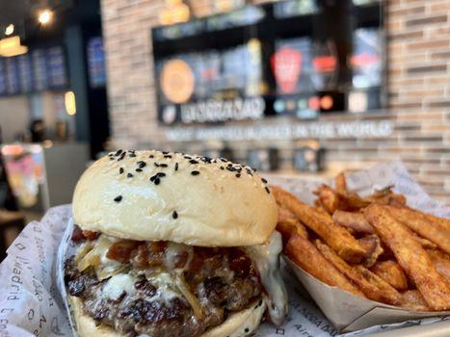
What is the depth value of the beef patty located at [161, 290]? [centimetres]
35.7 cm
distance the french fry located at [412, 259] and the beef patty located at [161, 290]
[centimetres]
13.4 cm
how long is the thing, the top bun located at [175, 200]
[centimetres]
10.3 cm
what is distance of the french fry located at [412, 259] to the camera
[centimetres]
37.7 cm
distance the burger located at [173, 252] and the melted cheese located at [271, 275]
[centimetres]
5.8 cm
